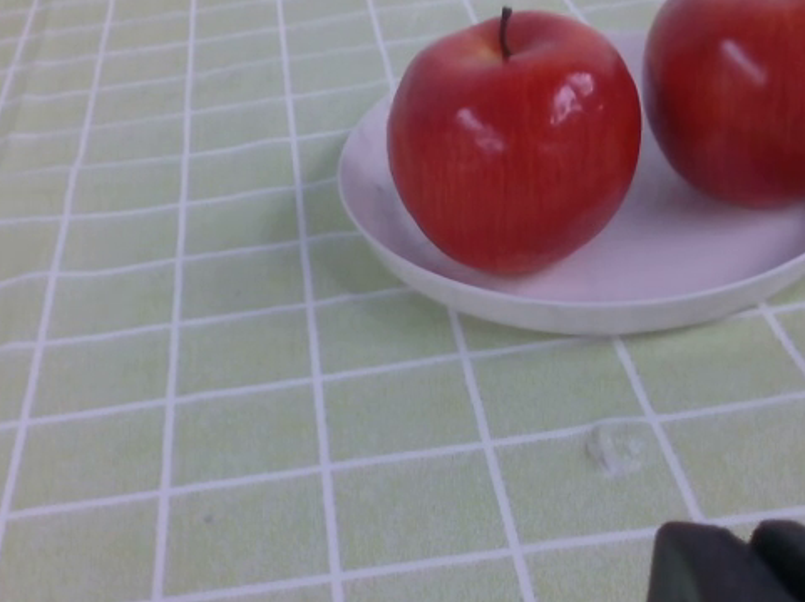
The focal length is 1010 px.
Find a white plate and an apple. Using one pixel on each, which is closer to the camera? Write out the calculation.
White plate: at (681, 258), depth ≈ 34.6 cm
Apple: at (514, 112), depth ≈ 29.6 cm
Compare the depths: 29.6 < 34.6
Answer: apple
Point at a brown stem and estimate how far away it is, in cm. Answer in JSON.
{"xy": [507, 10], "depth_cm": 32.3}
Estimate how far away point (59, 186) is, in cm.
44.0
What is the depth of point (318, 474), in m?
0.299
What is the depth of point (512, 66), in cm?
30.1
